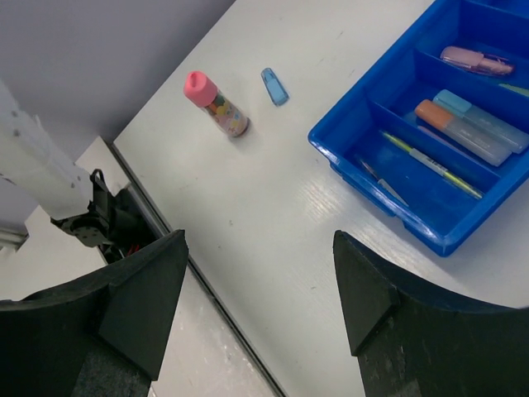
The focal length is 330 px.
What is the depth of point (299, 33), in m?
0.576
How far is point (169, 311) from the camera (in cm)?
12.4
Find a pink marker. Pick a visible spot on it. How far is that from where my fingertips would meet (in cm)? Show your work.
Where the fingertips would meet: pixel (258, 237), depth: about 14.9 cm
Pink marker: pixel (469, 58), depth: about 40.1 cm
Forward = object depth - fingertip depth = 40.1 - 14.9 = 25.2 cm
Right of the fingertips: about 25.4 cm
Down from the fingertips: about -19.2 cm
Straight-line distance = sqrt(forward^2 + right^2 + down^2) = sqrt(25.2^2 + 25.4^2 + (-19.2)^2) = 40.6 cm
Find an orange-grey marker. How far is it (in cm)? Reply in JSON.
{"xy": [459, 131], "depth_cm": 37.5}
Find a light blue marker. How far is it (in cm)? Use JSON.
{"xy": [483, 116], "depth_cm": 36.9}
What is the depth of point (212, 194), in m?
0.534
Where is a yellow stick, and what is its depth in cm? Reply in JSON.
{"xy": [430, 161], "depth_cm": 38.3}
